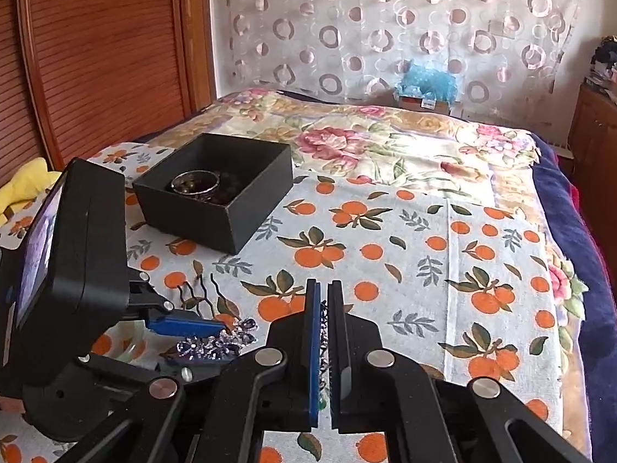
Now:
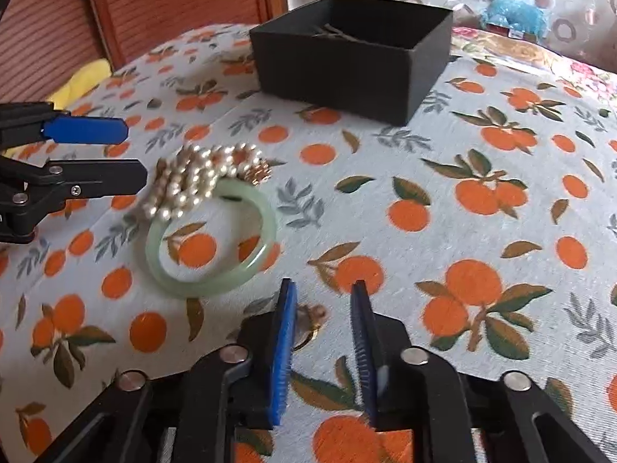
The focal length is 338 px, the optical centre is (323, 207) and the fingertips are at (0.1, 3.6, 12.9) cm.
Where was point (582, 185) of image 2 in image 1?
[374, 289]
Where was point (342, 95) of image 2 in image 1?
[194, 232]
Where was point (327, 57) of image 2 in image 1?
[180, 207]
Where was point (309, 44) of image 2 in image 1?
[169, 197]
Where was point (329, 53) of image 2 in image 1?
[182, 205]
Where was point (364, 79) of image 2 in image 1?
[203, 224]
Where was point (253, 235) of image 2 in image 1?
[131, 336]
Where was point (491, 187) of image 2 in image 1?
[287, 300]
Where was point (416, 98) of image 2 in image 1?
[243, 234]
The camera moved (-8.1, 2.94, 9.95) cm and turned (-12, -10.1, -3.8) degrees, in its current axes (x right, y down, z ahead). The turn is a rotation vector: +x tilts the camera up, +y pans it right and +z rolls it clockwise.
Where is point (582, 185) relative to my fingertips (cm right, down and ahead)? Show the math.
In image 1: (374, 289)
Lens distortion: too large to triangulate
Depth by eye ≈ 17.2 cm
Right of the camera ≈ 16.9 cm
Down from the camera ≈ -1.5 cm
From the fingertips = (right, down, depth) - fingertips = (16.9, -1.5, 17.2) - (0.1, 3.6, 12.9) = (16.8, -5.1, 4.3) cm
Between the fingers? no
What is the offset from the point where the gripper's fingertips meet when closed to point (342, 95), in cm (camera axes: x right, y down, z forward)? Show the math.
In image 1: (194, 232)
Lens distortion: too large to triangulate
Depth by eye ≈ 22.6 cm
Right of the camera ≈ 1.3 cm
Down from the camera ≈ -7.8 cm
From the fingertips = (right, down, depth) - fingertips = (1.3, -7.8, 22.6) - (0.1, 3.6, 12.9) = (1.2, -11.4, 9.7) cm
Between the fingers? no
